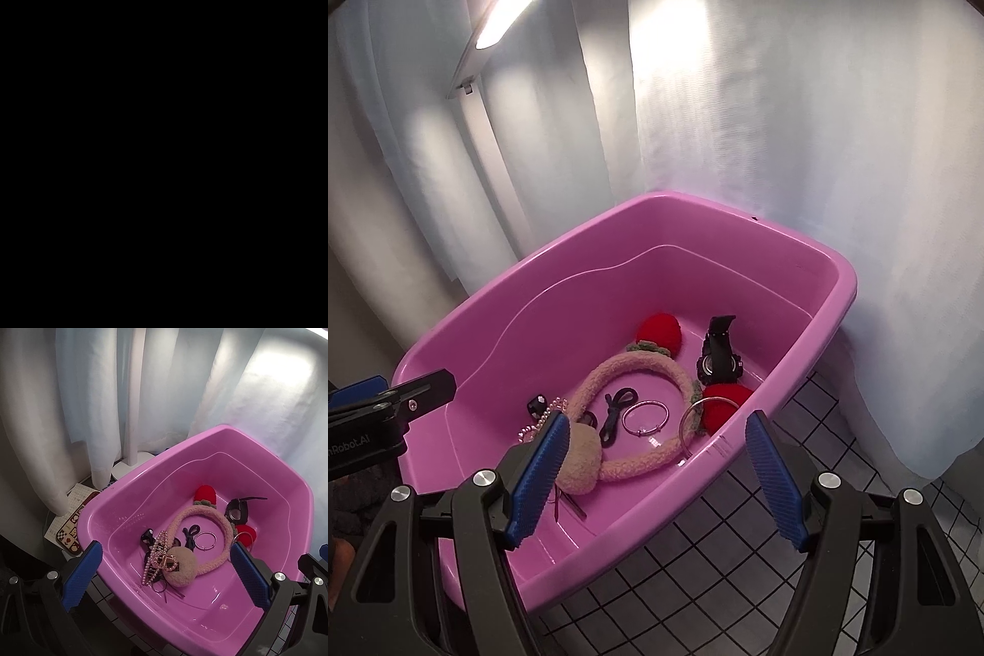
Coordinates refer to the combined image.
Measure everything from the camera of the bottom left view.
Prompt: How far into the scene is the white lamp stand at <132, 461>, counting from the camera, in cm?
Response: 43.7

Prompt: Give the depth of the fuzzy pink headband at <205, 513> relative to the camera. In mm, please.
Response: 367

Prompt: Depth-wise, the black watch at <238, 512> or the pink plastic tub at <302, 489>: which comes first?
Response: pink plastic tub

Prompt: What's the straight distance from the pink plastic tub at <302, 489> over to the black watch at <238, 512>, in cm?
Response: 16.6

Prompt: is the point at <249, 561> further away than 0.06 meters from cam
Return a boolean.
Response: True

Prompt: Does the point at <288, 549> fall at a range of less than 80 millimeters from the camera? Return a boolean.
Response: False

